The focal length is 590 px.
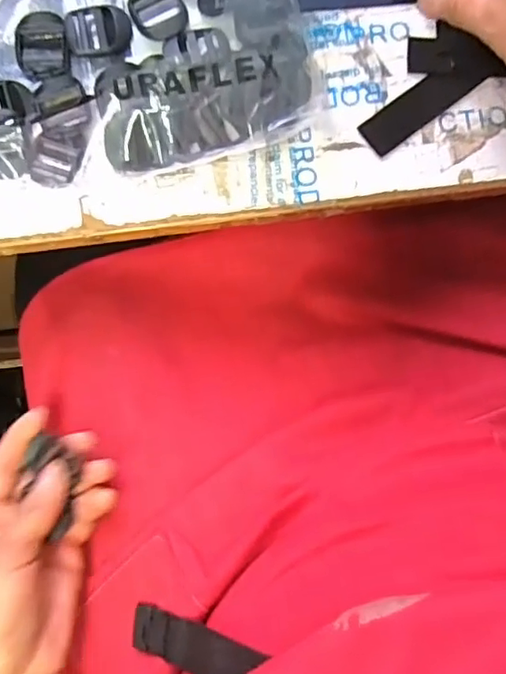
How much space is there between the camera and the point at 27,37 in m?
0.35

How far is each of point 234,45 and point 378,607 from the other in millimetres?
311

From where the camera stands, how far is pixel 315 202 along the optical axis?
1.180 ft

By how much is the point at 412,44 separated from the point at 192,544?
331 mm

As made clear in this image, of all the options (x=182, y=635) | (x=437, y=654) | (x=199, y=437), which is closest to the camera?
(x=437, y=654)

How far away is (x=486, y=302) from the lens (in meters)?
0.43

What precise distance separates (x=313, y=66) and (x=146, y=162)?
119 millimetres

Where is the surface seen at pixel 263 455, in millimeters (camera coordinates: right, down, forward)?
(6, 74, 377)

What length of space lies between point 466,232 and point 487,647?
12.17 inches

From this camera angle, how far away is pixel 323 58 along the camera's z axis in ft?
1.20

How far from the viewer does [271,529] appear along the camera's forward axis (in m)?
0.35

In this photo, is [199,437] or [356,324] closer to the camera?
[199,437]

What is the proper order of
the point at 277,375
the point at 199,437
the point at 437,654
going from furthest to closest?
the point at 277,375 > the point at 199,437 > the point at 437,654

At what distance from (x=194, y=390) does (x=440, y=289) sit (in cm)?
19.5

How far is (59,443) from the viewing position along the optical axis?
0.36 m

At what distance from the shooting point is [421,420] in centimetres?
38.7

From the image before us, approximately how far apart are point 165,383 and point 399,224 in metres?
0.22

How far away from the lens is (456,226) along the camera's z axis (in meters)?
0.45

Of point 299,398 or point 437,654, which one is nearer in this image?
point 437,654

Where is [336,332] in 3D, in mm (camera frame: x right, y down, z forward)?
(63, -4, 453)

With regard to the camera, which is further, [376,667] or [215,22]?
[215,22]

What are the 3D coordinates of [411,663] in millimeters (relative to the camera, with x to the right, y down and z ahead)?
(55, 113, 213)

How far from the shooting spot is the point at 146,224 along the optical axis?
0.35m
